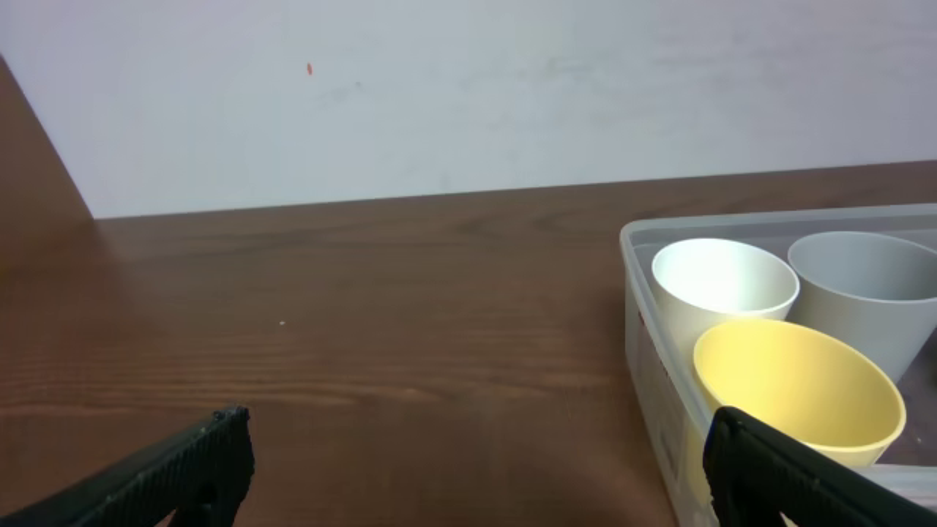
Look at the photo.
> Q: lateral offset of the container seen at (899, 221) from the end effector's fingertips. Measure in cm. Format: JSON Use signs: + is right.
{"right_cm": 26.8}
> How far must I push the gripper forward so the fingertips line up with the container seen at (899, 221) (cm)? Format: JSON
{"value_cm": 20.7}
